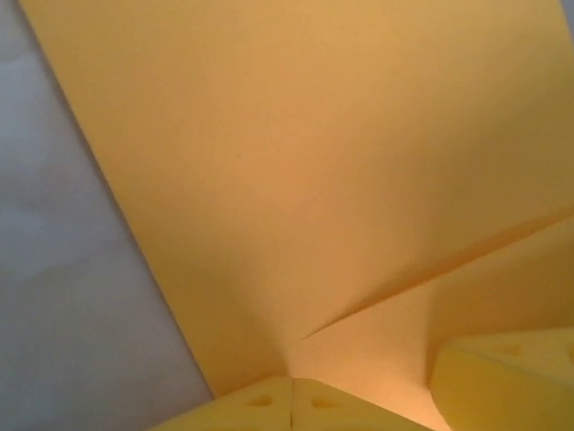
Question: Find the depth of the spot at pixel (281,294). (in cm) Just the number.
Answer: 8.8

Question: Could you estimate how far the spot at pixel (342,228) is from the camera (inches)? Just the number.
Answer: 3.7

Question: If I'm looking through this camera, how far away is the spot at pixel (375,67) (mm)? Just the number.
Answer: 93

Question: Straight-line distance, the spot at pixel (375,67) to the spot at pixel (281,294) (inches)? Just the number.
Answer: 1.9

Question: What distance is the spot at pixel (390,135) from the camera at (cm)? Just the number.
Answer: 9.6

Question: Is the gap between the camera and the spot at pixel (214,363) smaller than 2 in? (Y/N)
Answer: N

